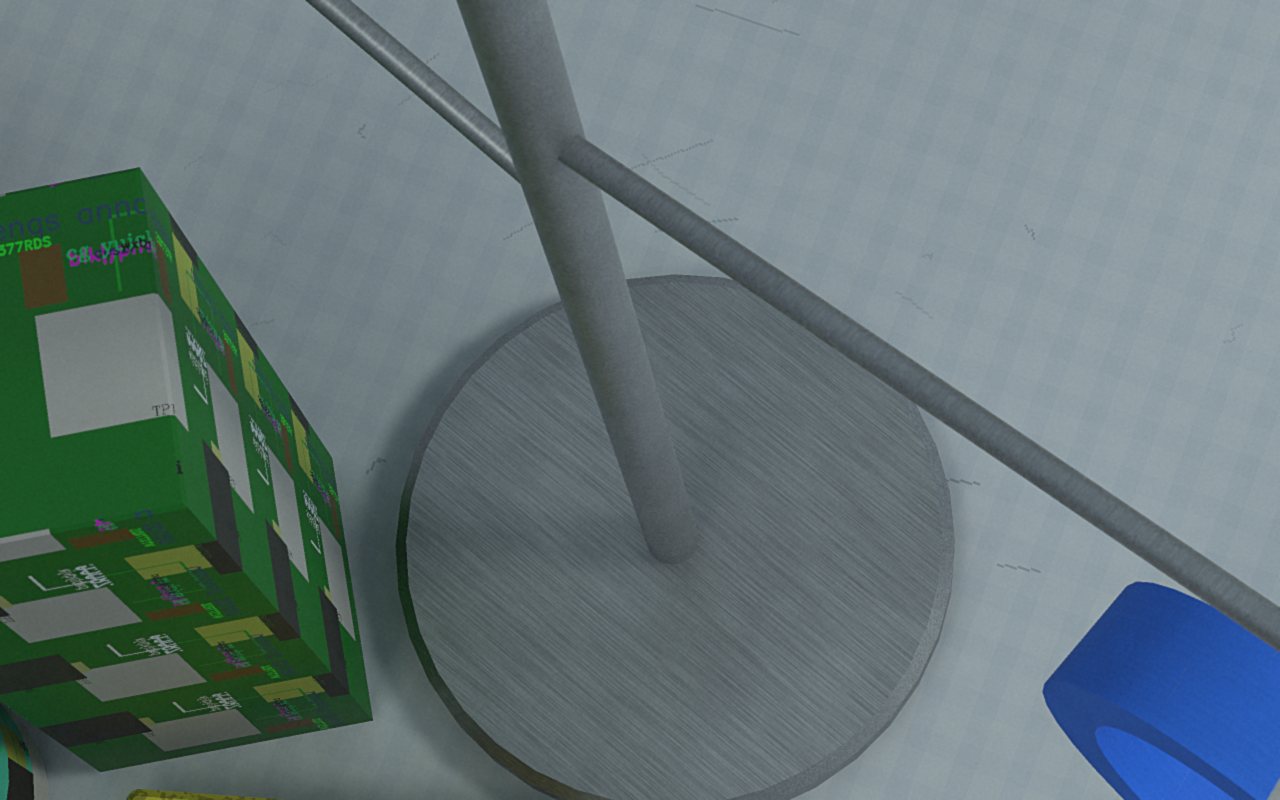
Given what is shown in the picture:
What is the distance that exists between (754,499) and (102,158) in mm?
191

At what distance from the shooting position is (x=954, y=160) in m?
0.86

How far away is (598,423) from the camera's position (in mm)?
837

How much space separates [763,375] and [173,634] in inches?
7.15

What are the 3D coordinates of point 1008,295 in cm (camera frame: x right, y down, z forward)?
(9.0, -2.6, 85.1)

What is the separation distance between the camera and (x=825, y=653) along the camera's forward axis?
817 mm

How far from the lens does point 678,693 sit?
2.682 feet

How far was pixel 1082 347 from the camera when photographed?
84.6cm

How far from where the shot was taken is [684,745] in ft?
2.67

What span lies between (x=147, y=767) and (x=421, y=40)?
0.642 ft

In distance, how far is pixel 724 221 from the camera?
33.96 inches

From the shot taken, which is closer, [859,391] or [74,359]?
[74,359]

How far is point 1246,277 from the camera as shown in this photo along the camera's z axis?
2.781ft

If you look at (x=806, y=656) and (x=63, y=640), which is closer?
(x=63, y=640)

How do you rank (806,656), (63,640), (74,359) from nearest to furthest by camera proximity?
(74,359)
(63,640)
(806,656)

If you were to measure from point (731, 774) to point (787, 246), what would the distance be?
13.5 cm

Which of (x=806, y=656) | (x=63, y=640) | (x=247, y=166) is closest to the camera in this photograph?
(x=63, y=640)

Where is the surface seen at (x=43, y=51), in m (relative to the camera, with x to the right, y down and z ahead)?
(-0.153, -0.089, 0.890)

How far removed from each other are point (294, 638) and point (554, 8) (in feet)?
0.70

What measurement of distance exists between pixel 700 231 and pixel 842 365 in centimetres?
30.5

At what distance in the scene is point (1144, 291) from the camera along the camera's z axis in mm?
849

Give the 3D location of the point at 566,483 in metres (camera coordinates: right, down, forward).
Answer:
(-0.018, 0.020, 0.833)

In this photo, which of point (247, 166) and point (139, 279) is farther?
point (247, 166)
